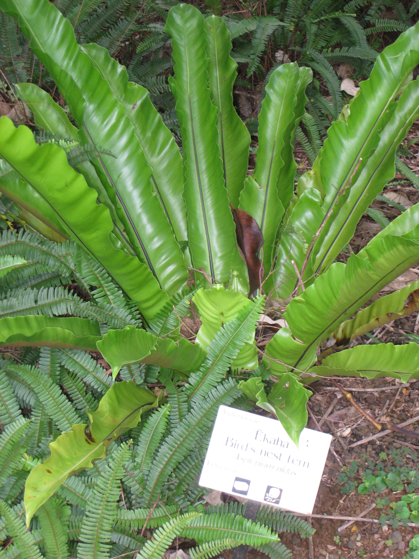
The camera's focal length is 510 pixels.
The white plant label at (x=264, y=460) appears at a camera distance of 75.8cm.
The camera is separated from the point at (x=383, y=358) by 72.4cm.
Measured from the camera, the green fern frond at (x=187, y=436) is 77.2cm away.
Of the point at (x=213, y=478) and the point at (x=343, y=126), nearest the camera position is the point at (x=213, y=478).
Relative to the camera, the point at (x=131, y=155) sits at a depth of 85.5cm.
